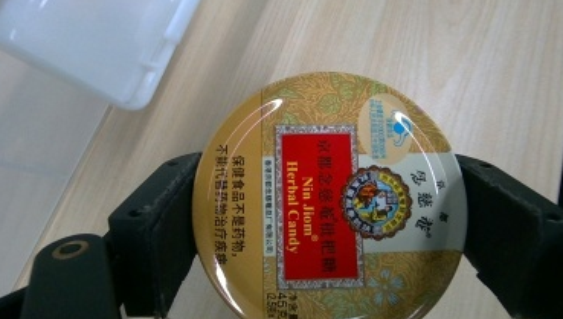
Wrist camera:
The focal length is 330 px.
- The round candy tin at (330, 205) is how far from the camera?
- It's roughly 79 mm from the lens.
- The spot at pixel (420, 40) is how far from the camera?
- It's roughly 165 mm from the lens.
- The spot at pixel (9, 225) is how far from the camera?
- It's roughly 140 mm from the lens.
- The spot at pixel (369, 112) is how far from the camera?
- It's roughly 82 mm from the lens.
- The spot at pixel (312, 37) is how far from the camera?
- It's roughly 163 mm from the lens.
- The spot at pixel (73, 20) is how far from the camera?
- It's roughly 85 mm from the lens.
